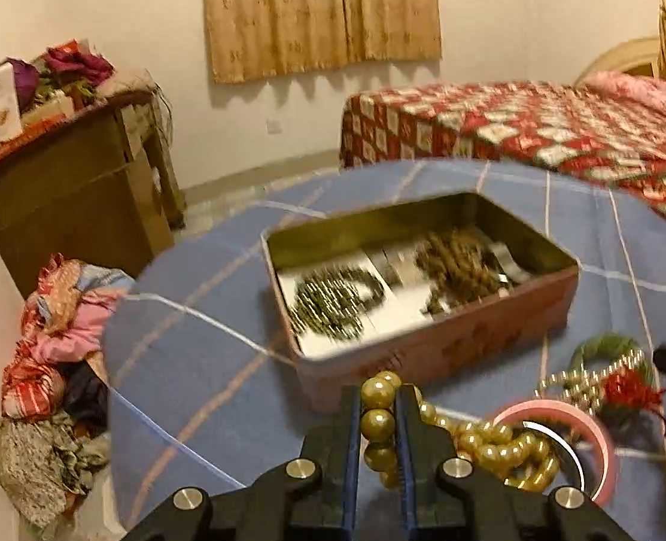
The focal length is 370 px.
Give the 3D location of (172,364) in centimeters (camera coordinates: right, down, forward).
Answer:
(-11.3, 6.3, 23.3)

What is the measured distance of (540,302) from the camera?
0.206m

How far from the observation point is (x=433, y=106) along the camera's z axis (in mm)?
1001

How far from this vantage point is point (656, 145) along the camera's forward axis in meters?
0.665

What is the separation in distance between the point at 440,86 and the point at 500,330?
5.044ft

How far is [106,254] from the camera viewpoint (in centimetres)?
105.9

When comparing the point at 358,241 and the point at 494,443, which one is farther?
the point at 358,241

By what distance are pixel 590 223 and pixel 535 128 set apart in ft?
1.537

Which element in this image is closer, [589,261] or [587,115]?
[589,261]

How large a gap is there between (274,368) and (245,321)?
5.4 cm

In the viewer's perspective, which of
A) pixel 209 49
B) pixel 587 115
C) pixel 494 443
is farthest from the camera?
pixel 209 49

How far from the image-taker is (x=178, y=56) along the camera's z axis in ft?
5.732

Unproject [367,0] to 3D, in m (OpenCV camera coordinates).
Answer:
(0.156, -1.666, 1.807)

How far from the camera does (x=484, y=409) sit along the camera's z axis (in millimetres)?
186

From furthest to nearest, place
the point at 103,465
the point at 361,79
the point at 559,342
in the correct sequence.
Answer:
the point at 361,79 > the point at 103,465 > the point at 559,342

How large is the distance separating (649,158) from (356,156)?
1.183 meters

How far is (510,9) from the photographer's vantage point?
6.927 feet

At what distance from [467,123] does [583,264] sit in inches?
25.05

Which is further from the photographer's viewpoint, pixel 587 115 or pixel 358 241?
pixel 587 115

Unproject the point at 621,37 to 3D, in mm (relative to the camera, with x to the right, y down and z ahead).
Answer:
(1829, -1640, 1502)

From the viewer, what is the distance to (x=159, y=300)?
30.3 cm

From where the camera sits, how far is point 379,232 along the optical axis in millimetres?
328

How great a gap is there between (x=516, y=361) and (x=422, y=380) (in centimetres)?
6.4
